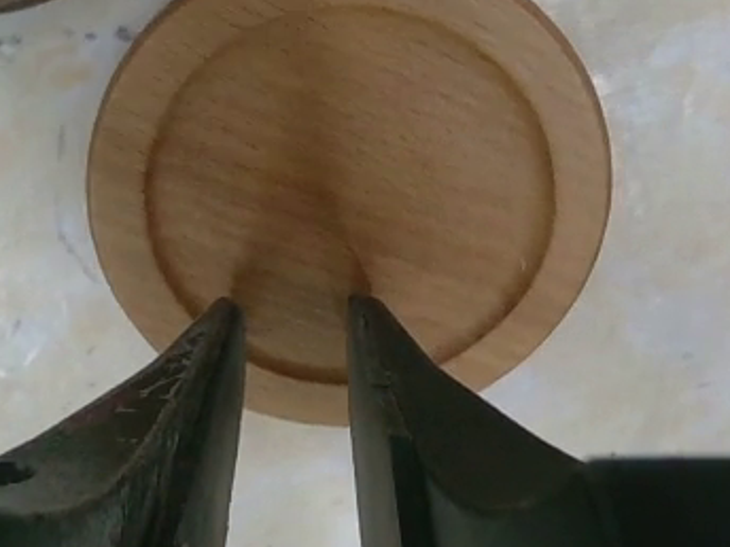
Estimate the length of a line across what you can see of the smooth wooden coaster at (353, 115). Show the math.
Physical size ~ 9.0 cm
Edges: (95, 242), (600, 108)
Size in the image = sqrt((600 - 95)**2 + (242 - 108)**2) = 522 px
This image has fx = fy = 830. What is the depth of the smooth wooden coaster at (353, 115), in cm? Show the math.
Depth = focal length * physical size / size in the image = 830 * 9.0 / 522 = 14.3 cm
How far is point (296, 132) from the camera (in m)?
0.14
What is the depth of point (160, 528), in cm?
7.5
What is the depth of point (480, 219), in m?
0.14
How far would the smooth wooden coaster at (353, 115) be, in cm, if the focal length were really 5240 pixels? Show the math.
Depth = focal length * physical size / size in the image = 5240 * 9.0 / 522 = 90.3 cm
